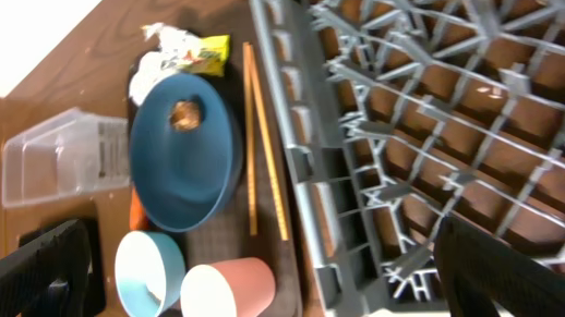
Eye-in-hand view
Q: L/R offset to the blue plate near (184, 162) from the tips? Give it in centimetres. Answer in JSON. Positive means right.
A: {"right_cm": -11.7}
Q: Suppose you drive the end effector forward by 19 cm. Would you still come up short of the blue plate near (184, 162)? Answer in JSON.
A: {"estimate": true}
